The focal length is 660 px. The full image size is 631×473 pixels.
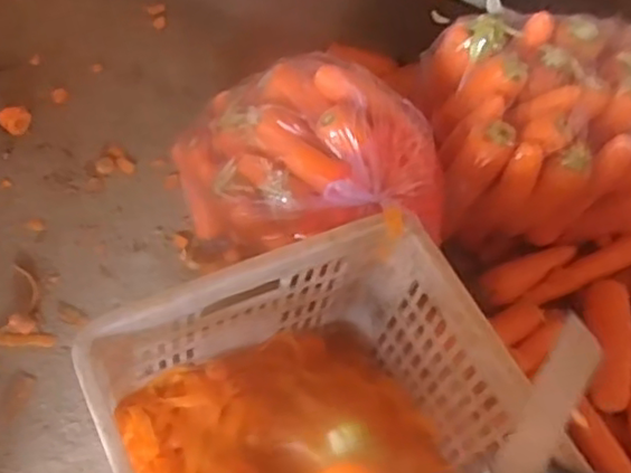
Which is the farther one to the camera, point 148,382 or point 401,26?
point 401,26

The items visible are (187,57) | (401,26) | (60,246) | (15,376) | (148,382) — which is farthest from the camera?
(401,26)

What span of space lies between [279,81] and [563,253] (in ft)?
1.679

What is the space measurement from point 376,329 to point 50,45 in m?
0.827

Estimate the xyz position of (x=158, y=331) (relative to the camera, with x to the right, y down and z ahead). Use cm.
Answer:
(-15.7, 9.4, 64.2)

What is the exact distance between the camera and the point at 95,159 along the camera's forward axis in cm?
103.9

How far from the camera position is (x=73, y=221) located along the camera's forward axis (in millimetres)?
969

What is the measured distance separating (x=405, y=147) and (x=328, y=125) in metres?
0.096

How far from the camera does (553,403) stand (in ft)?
1.025

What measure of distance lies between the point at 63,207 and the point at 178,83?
1.003 feet

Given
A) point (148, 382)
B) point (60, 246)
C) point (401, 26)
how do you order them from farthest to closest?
1. point (401, 26)
2. point (60, 246)
3. point (148, 382)

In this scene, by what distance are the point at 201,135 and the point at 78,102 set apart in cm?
39.6

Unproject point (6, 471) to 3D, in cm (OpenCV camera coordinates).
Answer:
(-38.0, 28.9, 73.8)

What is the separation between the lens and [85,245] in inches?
37.46

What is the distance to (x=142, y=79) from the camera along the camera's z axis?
114.4 centimetres

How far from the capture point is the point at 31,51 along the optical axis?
119.2cm

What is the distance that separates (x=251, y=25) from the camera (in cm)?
122.9

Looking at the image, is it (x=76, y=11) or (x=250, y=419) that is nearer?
(x=250, y=419)

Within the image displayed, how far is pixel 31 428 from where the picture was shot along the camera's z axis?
2.536 ft

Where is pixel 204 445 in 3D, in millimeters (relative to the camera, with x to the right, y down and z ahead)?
(-122, 230, 702)

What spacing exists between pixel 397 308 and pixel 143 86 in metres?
0.639

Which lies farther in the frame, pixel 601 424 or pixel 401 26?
pixel 401 26

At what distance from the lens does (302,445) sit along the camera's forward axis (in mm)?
716
